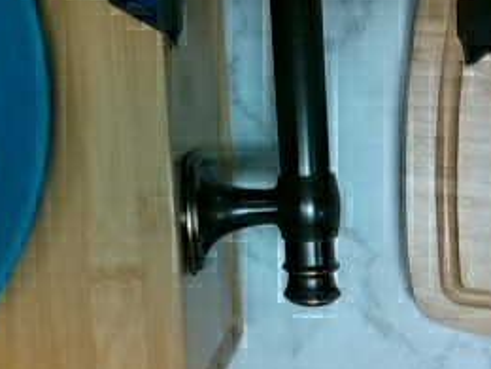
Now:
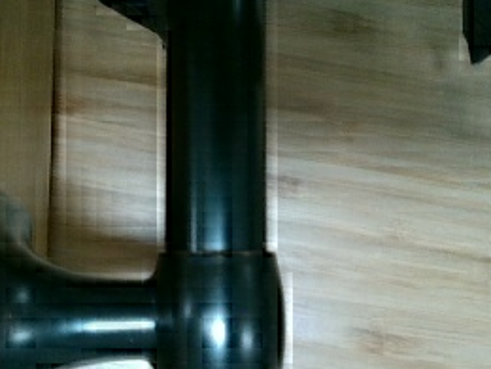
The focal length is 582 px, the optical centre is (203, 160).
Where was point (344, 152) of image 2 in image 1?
out of view
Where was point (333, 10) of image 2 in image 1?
out of view
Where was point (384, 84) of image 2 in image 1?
out of view
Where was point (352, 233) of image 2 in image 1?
out of view
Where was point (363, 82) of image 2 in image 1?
out of view
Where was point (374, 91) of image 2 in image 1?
out of view
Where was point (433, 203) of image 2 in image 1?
out of view
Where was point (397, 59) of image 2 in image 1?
out of view
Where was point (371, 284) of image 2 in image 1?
out of view
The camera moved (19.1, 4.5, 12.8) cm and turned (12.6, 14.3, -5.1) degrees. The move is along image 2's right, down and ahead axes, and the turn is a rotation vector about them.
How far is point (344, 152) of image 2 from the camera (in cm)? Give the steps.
In image 1: out of view, so can't triangulate
Depth ~ 19.4 cm
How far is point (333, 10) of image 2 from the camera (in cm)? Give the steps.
In image 1: out of view, so can't triangulate
Depth ~ 19.9 cm
